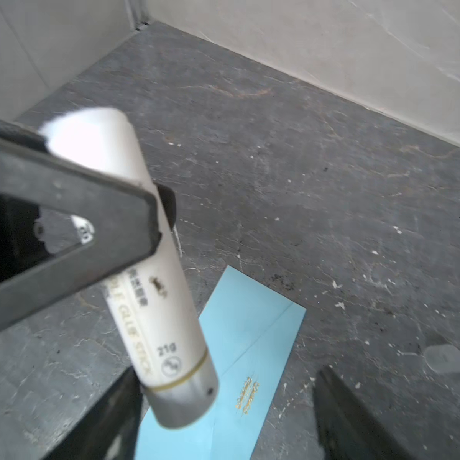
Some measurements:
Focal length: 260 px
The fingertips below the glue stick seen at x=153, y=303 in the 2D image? Yes.
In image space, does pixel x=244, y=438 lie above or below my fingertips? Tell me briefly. In the image, pixel x=244, y=438 is below the fingertips.
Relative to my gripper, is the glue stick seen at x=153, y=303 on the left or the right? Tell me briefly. I'm going with left.
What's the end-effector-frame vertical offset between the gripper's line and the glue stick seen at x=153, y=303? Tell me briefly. Estimate: 36 mm up.
